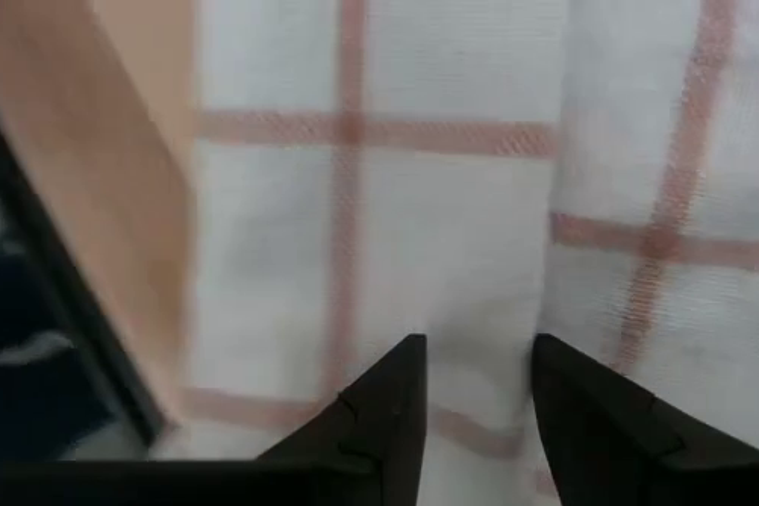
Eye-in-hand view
* **lateral and vertical gripper move to the checked cloth seen at 455,197:** 0.007 m to the left, 0.033 m up.
* **end effector advance needed to reach the checked cloth seen at 455,197:** 0.016 m.
